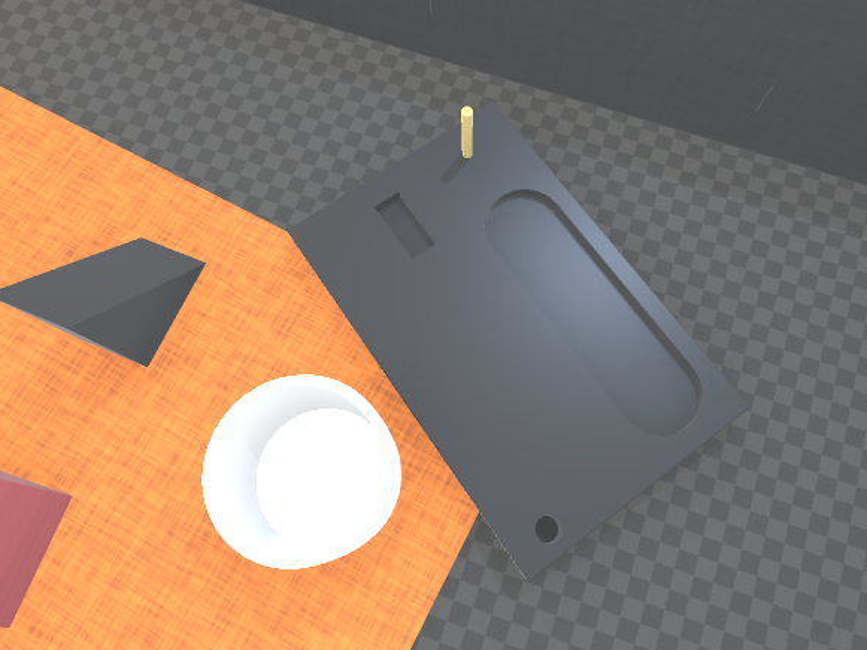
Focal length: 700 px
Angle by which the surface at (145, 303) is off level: 90 degrees
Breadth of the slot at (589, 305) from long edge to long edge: 4cm
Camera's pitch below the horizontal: 74 degrees
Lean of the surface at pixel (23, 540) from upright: 39 degrees
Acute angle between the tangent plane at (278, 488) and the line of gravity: 90 degrees
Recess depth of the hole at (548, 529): 2cm
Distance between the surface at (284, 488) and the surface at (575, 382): 15cm
